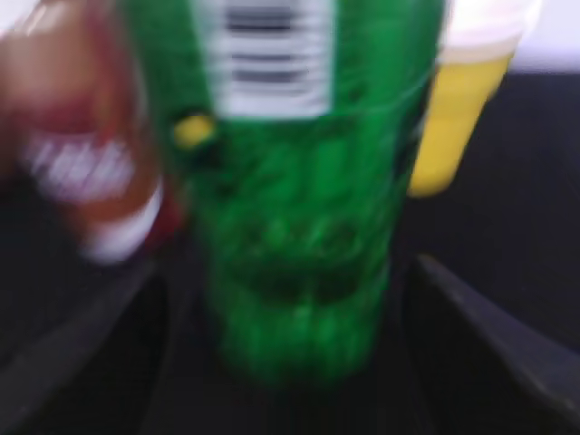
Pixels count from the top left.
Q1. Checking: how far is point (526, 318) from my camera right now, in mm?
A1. around 111 mm

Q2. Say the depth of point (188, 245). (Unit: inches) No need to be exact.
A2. around 5 in

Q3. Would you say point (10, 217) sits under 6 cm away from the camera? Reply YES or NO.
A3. NO

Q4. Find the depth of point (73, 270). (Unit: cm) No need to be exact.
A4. around 13 cm

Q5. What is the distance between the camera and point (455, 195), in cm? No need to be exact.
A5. around 14 cm

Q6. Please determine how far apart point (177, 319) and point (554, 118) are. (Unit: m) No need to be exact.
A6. around 0.14 m

